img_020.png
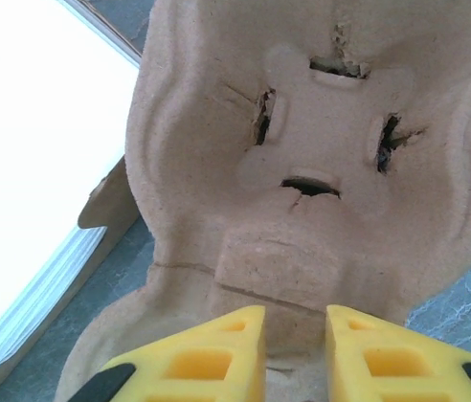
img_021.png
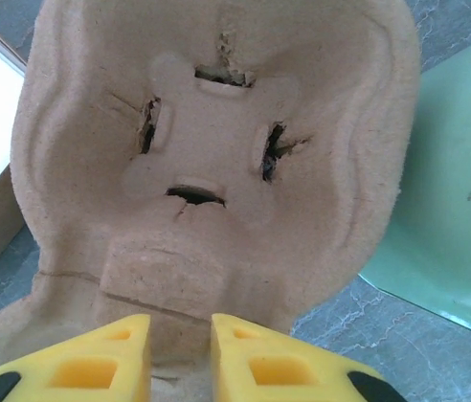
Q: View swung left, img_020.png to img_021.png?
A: no
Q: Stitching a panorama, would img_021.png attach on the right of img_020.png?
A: yes
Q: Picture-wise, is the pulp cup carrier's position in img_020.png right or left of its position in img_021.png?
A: right
